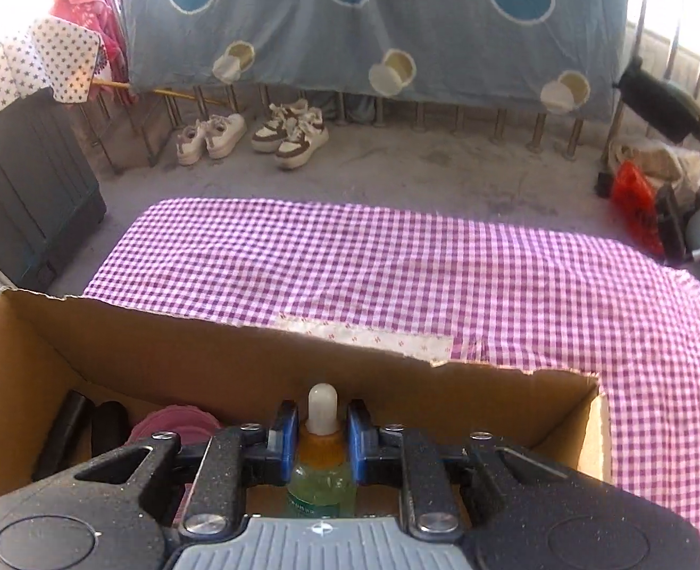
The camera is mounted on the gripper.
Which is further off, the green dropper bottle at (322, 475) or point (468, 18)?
point (468, 18)
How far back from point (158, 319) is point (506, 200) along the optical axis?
0.913m
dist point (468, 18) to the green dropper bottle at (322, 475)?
1.215m
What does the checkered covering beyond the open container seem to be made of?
It seems to be made of woven fabric.
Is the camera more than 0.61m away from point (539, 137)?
yep
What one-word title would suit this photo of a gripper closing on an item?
Grasping
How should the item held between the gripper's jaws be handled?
Gently, keeping it upright.
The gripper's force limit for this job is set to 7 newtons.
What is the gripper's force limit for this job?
The force limit is 7 newtons.
